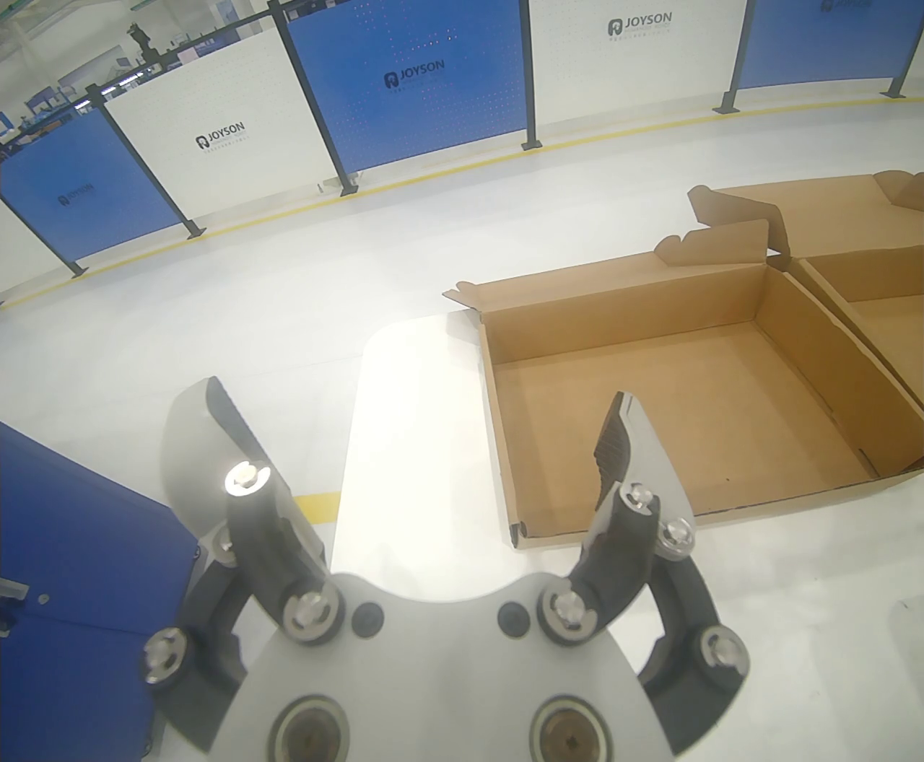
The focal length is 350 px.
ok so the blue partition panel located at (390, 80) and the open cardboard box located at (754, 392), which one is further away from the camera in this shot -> The blue partition panel.
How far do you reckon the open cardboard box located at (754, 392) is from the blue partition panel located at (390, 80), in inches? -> 116.4 inches.
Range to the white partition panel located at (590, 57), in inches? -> 87.6 inches.
